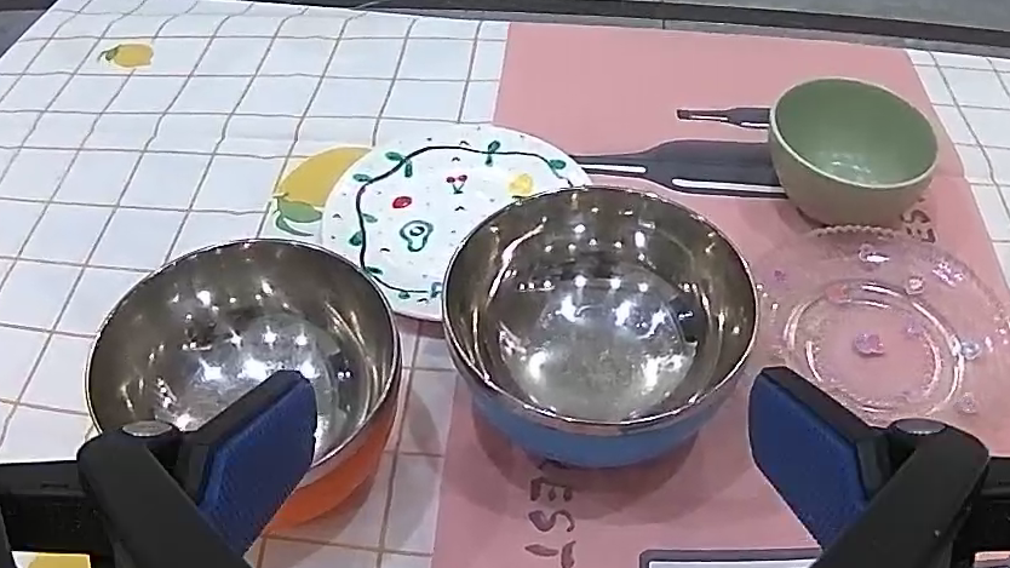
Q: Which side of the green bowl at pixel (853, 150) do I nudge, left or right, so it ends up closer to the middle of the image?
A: right
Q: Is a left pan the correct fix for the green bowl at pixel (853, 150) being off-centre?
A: no
